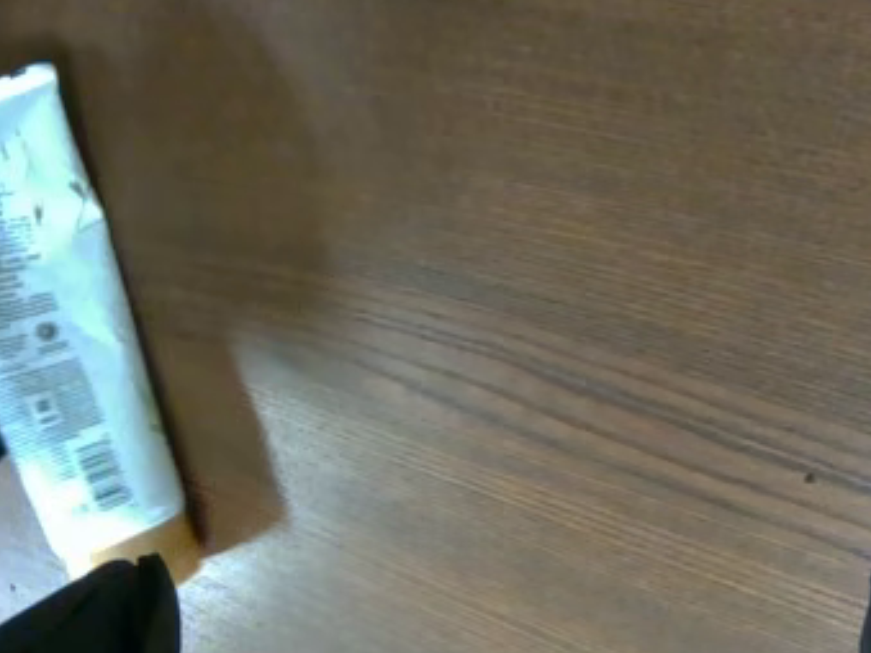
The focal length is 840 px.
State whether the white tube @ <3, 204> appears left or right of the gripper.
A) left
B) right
A) left
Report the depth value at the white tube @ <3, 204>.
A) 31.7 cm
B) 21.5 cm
A) 31.7 cm
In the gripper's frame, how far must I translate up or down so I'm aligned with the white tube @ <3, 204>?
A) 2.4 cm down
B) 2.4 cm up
A) 2.4 cm down
